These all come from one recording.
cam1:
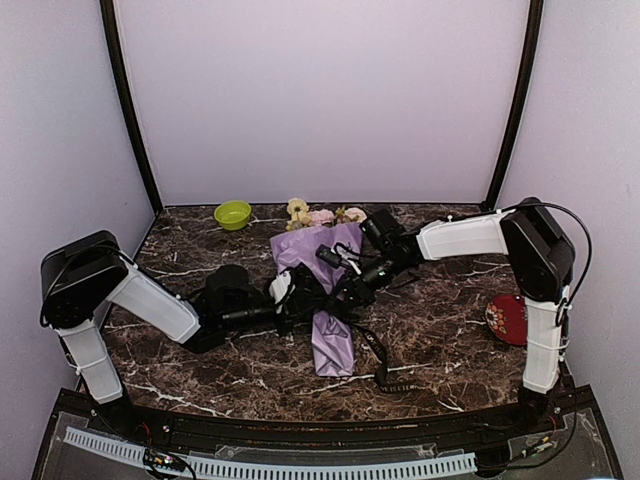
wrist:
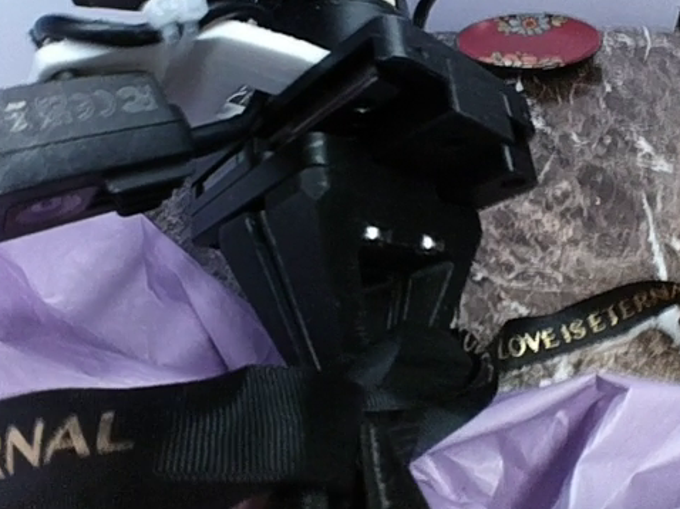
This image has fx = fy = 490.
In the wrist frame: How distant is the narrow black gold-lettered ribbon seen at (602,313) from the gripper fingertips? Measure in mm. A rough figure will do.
about 184 millimeters

